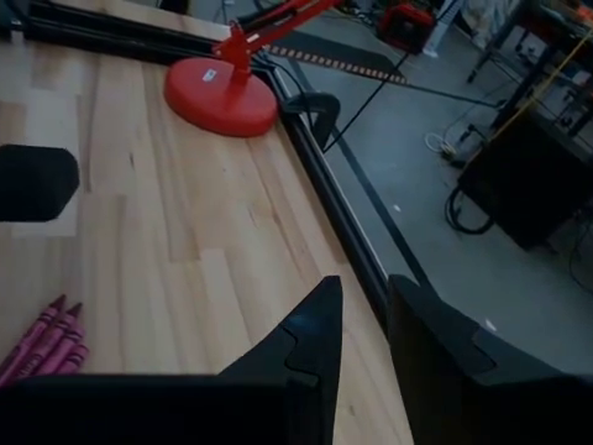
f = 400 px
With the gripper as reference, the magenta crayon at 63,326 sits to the left.
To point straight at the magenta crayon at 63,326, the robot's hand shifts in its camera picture down.
